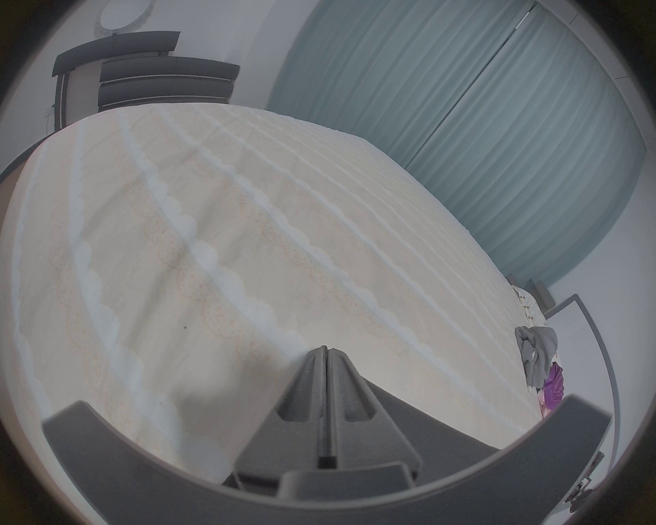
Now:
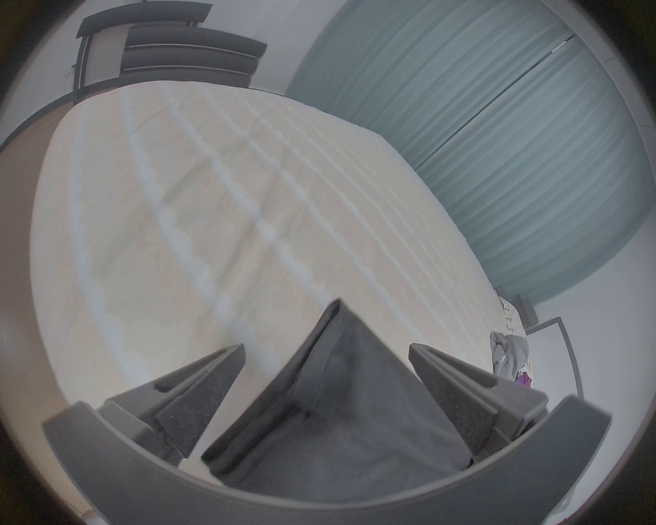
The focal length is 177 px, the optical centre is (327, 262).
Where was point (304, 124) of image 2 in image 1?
[274, 129]
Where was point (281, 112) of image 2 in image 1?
[247, 120]
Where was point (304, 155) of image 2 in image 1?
[271, 157]
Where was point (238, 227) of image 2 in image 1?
[163, 256]
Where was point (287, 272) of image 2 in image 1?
[232, 317]
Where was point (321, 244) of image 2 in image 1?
[290, 265]
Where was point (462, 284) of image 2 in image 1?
[478, 281]
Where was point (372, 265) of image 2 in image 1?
[371, 282]
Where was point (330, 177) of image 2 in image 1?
[304, 178]
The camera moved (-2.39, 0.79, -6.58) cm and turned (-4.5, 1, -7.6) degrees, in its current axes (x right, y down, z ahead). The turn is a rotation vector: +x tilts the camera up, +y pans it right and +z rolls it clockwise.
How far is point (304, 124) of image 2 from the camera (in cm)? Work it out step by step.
Same point in image 1: (274, 129)
Lens distortion: too large to triangulate
Depth by eye ≈ 36.9 cm
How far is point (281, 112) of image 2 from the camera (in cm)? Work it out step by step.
Same point in image 1: (247, 120)
Lens distortion: too large to triangulate
Depth by eye ≈ 33.6 cm
